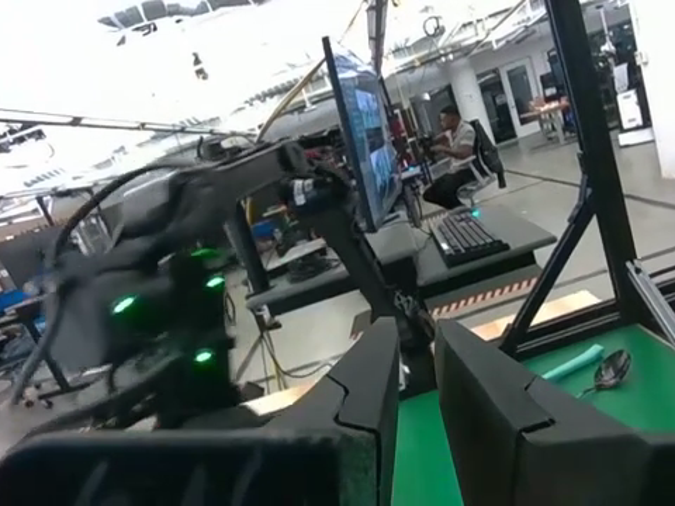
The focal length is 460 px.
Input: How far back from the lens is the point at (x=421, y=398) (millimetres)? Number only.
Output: 731
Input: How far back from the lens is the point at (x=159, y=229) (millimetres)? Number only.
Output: 356
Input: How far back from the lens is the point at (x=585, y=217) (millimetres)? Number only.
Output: 674
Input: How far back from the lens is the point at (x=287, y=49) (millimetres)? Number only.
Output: 4739
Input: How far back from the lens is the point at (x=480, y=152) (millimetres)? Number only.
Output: 3567
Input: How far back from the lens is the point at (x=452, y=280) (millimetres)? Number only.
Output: 1095
